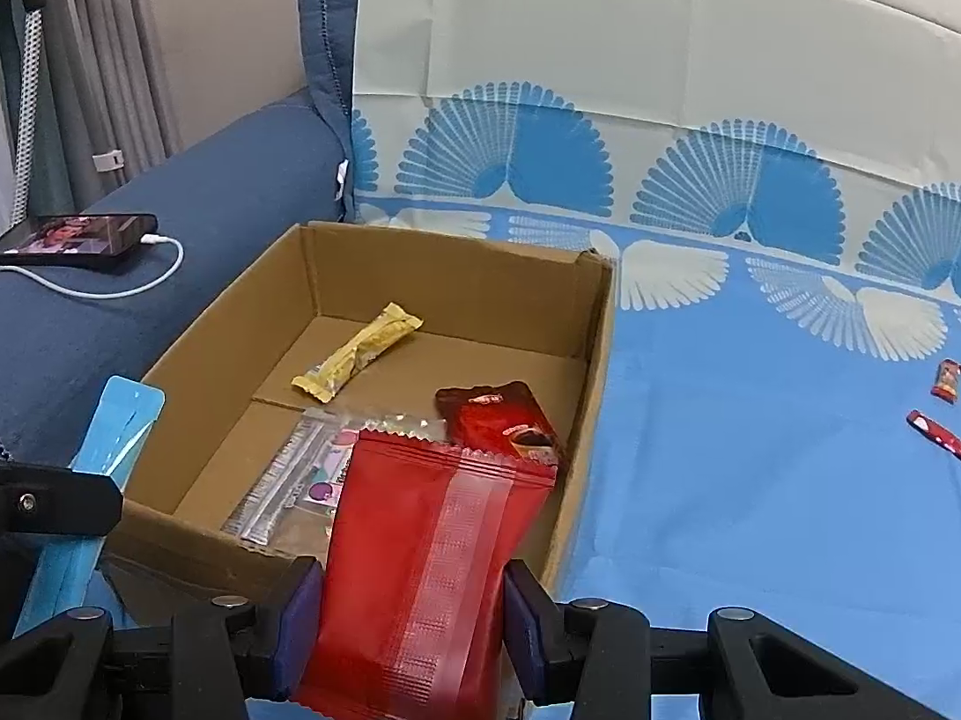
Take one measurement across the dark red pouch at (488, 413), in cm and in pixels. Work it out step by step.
True size ≈ 9.9 cm
Endpoints: (434, 401), (553, 428)
Apparent size = sqrt((553 - 434)^2 + (428 - 401)^2) = 122 px
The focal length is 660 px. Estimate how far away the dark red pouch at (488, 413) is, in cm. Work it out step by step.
Depth = focal length * true size / apparent size = 660 * 9.9 / 122 = 53.6 cm
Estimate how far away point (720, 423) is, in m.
0.539
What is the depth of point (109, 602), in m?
0.417
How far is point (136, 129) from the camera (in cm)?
104.6
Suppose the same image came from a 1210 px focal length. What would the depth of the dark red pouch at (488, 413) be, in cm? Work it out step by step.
Depth = focal length * true size / apparent size = 1210 * 9.9 / 122 = 98.2 cm
